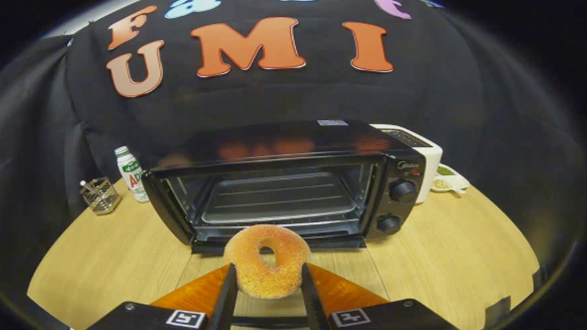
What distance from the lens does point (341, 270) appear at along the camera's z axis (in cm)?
28.7

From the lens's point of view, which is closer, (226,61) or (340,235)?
(340,235)

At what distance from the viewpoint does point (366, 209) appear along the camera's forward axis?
284 millimetres

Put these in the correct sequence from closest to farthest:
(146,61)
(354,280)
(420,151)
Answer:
(354,280) < (420,151) < (146,61)

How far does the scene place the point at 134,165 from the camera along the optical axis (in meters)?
0.47

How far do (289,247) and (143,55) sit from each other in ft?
3.02

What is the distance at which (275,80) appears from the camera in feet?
2.26

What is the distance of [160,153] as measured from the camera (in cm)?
80.1

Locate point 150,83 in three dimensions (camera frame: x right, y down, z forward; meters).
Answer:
(-0.531, -0.387, 0.655)

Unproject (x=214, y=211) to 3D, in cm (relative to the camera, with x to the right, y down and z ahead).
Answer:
(-12.9, 8.6, 33.5)

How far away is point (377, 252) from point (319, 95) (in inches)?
23.33

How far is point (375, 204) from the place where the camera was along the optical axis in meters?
0.28

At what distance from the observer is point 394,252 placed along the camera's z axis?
1.030 feet

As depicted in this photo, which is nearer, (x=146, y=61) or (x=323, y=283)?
(x=323, y=283)

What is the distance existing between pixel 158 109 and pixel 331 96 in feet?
2.12

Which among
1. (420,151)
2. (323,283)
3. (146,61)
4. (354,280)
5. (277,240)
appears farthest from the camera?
(146,61)

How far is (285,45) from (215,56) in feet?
0.78

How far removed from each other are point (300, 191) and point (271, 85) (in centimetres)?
48.6

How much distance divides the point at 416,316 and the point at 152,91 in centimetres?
94.3

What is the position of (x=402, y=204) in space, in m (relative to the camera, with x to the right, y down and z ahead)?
(0.154, 0.057, 0.274)

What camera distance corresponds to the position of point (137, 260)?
290mm

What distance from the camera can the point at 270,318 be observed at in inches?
8.08

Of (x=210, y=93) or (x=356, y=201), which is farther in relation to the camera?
(x=210, y=93)
